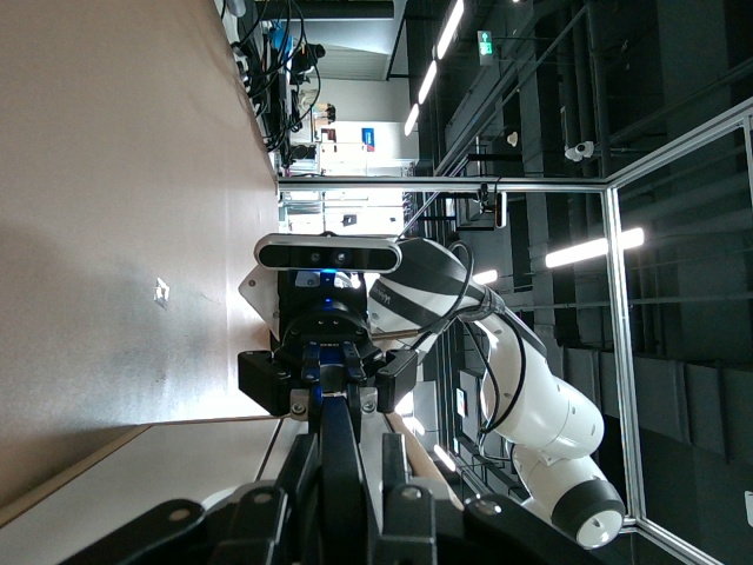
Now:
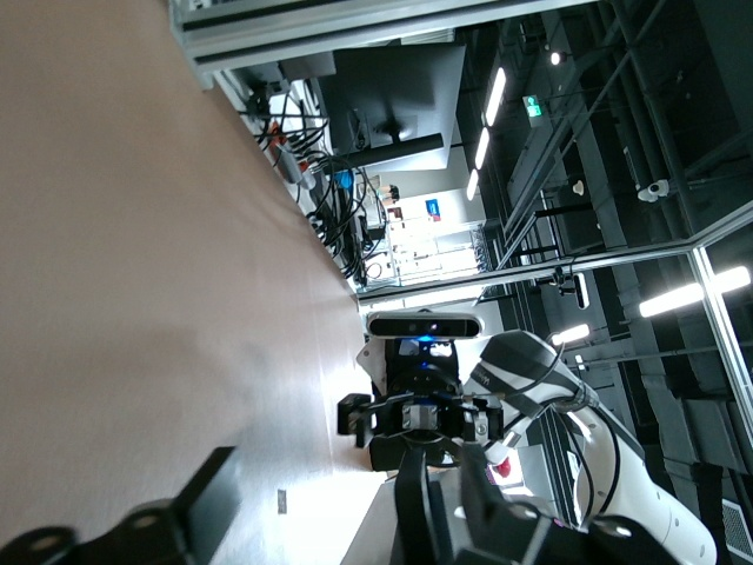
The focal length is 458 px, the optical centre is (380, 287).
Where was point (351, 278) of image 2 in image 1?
[273, 152]
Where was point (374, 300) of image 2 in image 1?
[295, 186]
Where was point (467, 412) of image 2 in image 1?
moved
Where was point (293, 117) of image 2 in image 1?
out of view
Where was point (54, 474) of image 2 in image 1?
out of view
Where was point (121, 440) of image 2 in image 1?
out of view
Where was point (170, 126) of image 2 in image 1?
out of view
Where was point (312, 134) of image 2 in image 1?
out of view
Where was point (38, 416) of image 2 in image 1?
out of view
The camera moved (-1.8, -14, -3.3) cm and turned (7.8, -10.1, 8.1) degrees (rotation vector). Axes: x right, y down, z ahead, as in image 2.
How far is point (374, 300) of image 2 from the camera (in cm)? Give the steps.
Same point in image 1: (295, 186)
Lens distortion: small
Without the rotation = (295, 186) rotated by (-7.8, 10.1, -8.1) degrees = (369, 258)
Parallax in y = 258 - 300 = -42 px
Pixels from centre = 258 - 287 = -29 px
Depth = (focal length * move down - pixels from centre * move ahead) / parallax = (458 * (-14) - (-29) * (-3.3)) / (-42) = (-6412 - 95.7) / (-42) = -6507.7 / (-42) = 154.9 cm
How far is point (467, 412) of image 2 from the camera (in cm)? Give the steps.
Same point in image 1: it moved, so can't triangulate
Estimated depth ≈ 37.0 cm
